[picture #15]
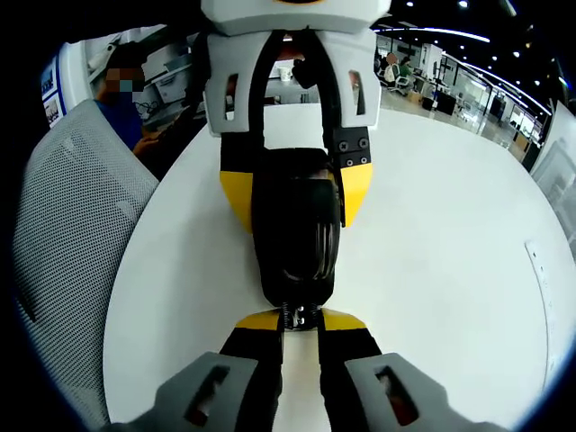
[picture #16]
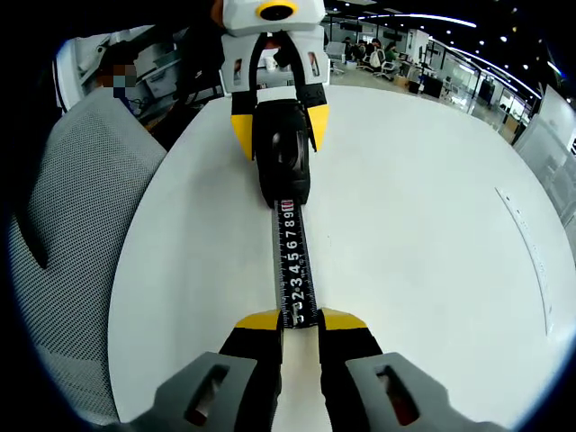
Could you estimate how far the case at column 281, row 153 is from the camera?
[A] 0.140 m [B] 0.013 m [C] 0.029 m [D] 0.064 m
A

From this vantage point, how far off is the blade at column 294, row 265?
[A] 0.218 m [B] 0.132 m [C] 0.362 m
B

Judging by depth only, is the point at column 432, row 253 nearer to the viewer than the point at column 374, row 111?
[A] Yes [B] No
A

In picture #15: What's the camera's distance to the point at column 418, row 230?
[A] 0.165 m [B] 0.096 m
A

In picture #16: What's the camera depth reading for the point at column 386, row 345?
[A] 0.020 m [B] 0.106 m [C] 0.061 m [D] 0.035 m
B

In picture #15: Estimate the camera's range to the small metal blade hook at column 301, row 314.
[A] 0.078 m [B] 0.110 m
B

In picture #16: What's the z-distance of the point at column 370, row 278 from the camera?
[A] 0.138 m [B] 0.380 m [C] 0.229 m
A

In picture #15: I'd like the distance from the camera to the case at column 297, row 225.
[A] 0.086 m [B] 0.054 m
A

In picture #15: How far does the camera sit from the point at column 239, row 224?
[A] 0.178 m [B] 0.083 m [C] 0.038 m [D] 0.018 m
A

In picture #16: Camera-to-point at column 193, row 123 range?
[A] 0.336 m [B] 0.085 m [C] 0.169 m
A

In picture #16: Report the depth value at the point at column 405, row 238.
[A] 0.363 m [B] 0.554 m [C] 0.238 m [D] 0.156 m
D

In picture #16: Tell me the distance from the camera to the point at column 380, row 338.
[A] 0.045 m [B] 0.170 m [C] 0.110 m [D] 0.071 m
C

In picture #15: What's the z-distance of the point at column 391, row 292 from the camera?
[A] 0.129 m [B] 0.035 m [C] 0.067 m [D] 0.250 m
A

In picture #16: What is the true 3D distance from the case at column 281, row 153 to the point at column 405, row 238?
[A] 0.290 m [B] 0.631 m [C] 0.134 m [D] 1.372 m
C

